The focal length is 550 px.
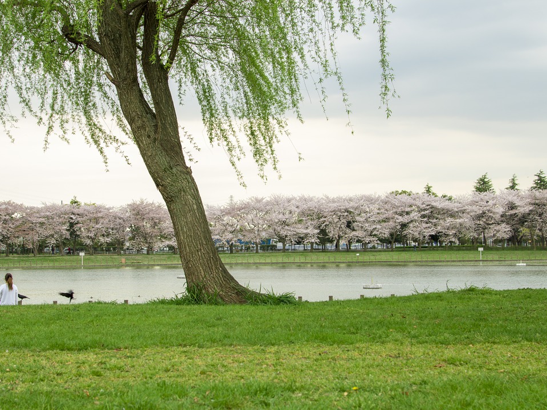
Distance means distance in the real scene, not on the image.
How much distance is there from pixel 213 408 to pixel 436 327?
4851 mm

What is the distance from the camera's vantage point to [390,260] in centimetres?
5603

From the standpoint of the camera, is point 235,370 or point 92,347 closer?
point 235,370

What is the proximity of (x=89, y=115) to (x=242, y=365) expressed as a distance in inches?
388

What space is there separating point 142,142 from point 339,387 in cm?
781

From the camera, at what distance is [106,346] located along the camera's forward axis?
7030mm

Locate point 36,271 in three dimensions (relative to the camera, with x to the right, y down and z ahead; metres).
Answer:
(-20.74, 5.80, 47.90)

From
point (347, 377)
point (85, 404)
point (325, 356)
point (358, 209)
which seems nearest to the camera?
point (85, 404)

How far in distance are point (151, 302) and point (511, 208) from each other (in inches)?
2648

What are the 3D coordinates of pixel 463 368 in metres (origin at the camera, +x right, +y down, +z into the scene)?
(1.94, 1.67, 5.68)

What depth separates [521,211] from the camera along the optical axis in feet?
225

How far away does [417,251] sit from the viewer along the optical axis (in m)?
68.5

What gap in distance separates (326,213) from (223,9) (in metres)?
64.5

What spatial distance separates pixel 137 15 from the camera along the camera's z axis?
450 inches

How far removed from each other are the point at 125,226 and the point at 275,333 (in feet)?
232

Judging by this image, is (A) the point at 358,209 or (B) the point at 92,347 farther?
(A) the point at 358,209

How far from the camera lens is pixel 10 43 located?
12230mm

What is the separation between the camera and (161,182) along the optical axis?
11418mm

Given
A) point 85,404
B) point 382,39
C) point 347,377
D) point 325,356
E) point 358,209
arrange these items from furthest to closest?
1. point 358,209
2. point 382,39
3. point 325,356
4. point 347,377
5. point 85,404

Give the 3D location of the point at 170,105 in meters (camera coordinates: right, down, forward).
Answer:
(-2.23, -2.17, 11.92)

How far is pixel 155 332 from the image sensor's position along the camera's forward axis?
796cm

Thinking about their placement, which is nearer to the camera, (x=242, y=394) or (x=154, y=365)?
(x=242, y=394)

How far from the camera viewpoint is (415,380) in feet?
16.7
